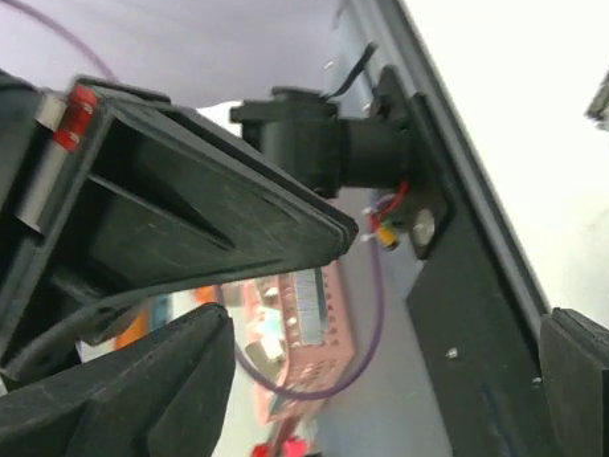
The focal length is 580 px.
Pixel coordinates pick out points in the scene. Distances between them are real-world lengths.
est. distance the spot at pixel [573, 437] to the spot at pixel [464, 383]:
12.5 inches.
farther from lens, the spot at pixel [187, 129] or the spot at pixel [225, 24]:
The spot at pixel [225, 24].
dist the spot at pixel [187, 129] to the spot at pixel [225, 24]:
22.3 inches.
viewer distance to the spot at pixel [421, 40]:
19.9 inches.
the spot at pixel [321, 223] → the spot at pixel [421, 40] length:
14.9 inches.
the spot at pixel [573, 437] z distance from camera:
4.5 inches.
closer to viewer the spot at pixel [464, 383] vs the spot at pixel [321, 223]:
The spot at pixel [321, 223].
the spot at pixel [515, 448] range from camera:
13.9 inches.
